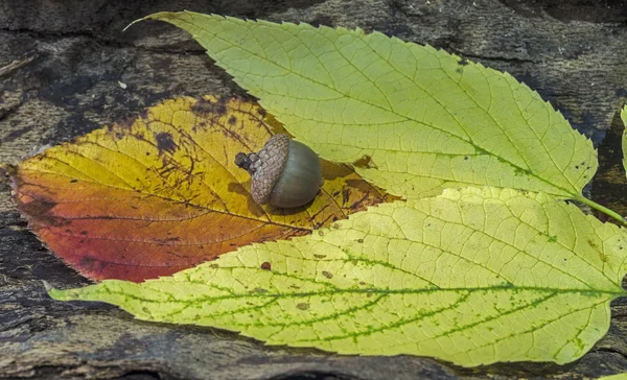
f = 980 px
What's the distance to the green leaf at (397, 109) from the camera position? Roughly is fine.
22 cm
What's the distance to the spot at (311, 76) from the camera position? Roughly is fine.
22 cm
What's the distance to the acorn at (282, 172) from the camera position? Roughly is fine.
23 cm
What's the distance to the spot at (624, 326) from the camera position? Roughly is fine.
23 cm
What's the distance to the spot at (142, 295) from the camera position? Roughly is fine.
20 cm
